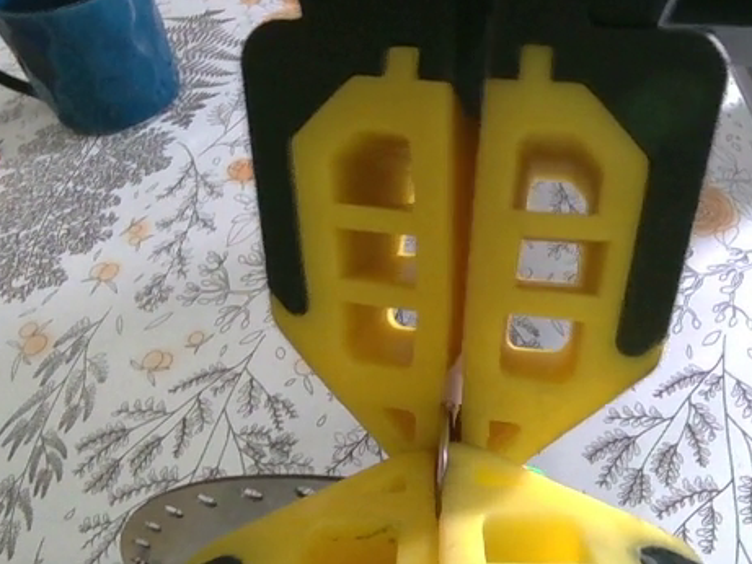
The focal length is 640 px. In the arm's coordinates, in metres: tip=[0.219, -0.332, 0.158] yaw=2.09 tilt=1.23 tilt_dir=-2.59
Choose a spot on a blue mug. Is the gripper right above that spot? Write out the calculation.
Blue mug: pixel (75, 15)
Going straight down, the gripper lands at: (440, 481)
Error right in the picture ≈ -0.198 m
Error up in the picture ≈ 0.287 m
Picture right, in the arm's axes = (cos(yaw), sin(yaw)) = (cos(2.09), sin(2.09)) = (-0.496, 0.868)
Picture up, in the arm's axes = (-sin(yaw), cos(yaw)) = (-0.868, -0.496)
Move = error right × picture right + error up × picture up = -0.198 × (-0.496, 0.868) + 0.287 × (-0.868, -0.496) = (-0.151, -0.314) m
Target = tip + move = (0.219, -0.332) + (-0.151, -0.314) = (0.068, -0.646) m
Distance to move = √((-0.151)² + (-0.314)²) = 0.348 m
Lined up (within 0.02 m)? 0.348 ≥ 0.02, so no
